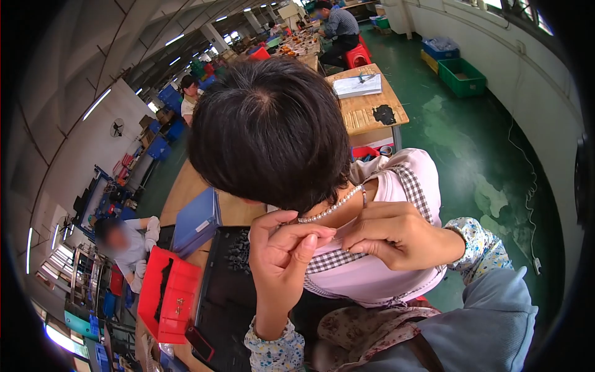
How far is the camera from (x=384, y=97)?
0.841 meters

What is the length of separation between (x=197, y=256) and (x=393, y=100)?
1.176 metres

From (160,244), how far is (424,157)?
4.206ft

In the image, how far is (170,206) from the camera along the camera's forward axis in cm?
111.1

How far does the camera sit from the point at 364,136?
1209mm

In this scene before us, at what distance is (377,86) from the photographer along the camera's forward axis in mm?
873

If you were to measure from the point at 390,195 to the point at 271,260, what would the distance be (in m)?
0.171

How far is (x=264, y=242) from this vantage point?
7.50 inches

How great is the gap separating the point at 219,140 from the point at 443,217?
1306 millimetres

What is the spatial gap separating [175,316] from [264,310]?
26.07 inches

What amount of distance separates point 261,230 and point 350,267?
14.4cm

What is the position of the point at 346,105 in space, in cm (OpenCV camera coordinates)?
(24.9, -39.2, 92.1)

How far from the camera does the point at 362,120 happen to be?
32.03 inches

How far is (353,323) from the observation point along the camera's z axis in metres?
0.427

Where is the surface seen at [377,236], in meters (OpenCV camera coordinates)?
(0.076, 0.053, 0.169)

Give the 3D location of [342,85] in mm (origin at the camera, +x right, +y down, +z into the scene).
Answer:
(258, -570, 1023)

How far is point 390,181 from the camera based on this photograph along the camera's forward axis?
246 mm

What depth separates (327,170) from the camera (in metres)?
0.192
